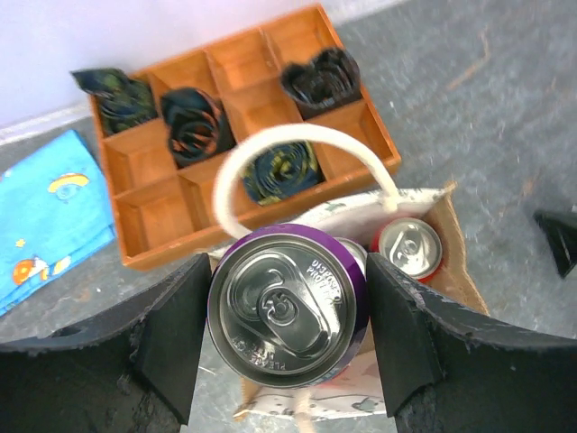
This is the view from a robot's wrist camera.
### I want to know how far the red can is from the camera. Report lengths in m. Round it. Use a full sentence.
The scene depth at the red can is 0.31 m.

### Give the pixel coordinates of a purple beverage can.
[287, 305]

